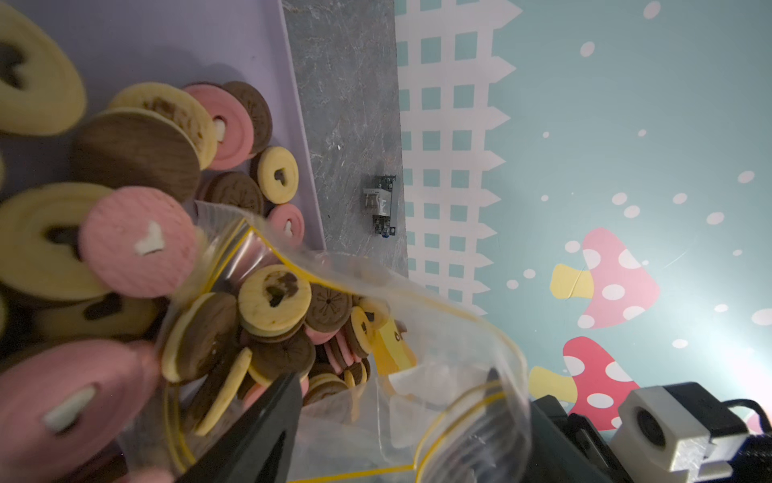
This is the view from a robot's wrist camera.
<question>Project the fingertip-to-lilac tray at (178, 44) vector onto the approach axis: how long is it?</question>
<answer>6.6 cm</answer>
<question>For a straight-on approach to the lilac tray at (178, 44), what lateral and vertical repositioning does the gripper need first?</question>
<answer>left: 8.5 cm / up: 10.3 cm</answer>
<question>How far does the ziploc bag at (456, 403) lie from the point of view of this shot?</question>
<answer>8.5 cm</answer>
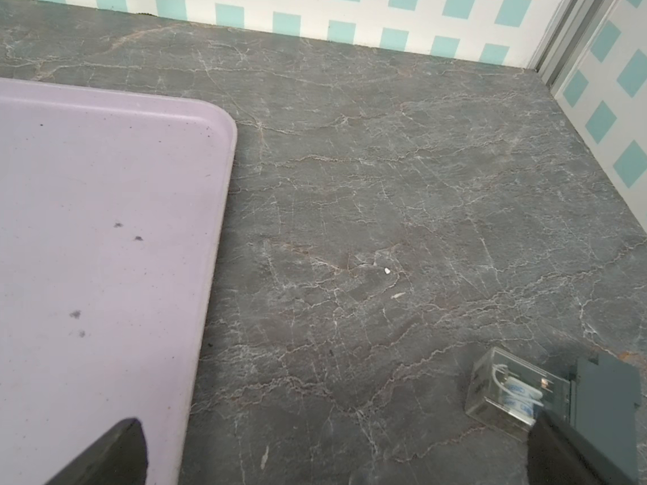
<question>Project the fingertip-to-lilac tray at (8, 214) vector onto the approach axis: how long is it?</question>
<answer>12.2 cm</answer>
<question>For a straight-on approach to the lilac tray at (8, 214), what lateral and vertical repositioning does the gripper need first?</question>
<answer>left: 17.4 cm / up: 0.4 cm</answer>
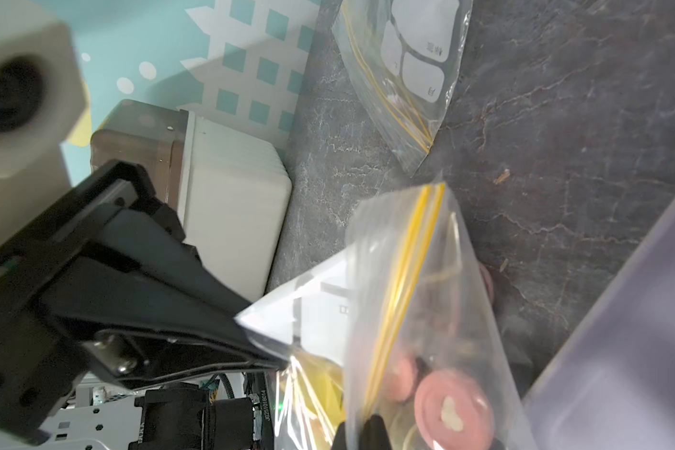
<question>Project the fingertip-to-ziploc bag at (400, 27) vector onto the approach axis: how long is it?</question>
<answer>15.3 cm</answer>
<question>For a straight-on approach to the ziploc bag at (400, 27), what lateral and vertical repositioning does the gripper need first?</question>
<answer>right: 2.3 cm / up: 11.7 cm</answer>
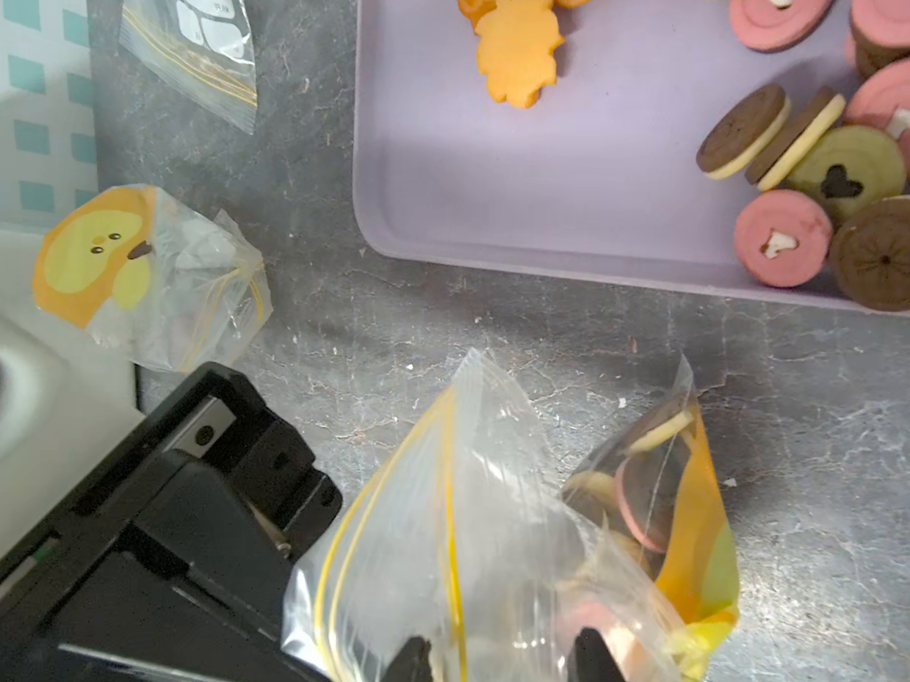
<question>Project the fingertip-to-lilac tray at (571, 190) vector onto the approach axis: how long is it?</question>
<answer>17.6 cm</answer>
<question>For a straight-on approach to the ziploc bag at (154, 275), what lateral and vertical repositioning does the gripper need first?</question>
<answer>left: 23.1 cm / up: 0.6 cm</answer>
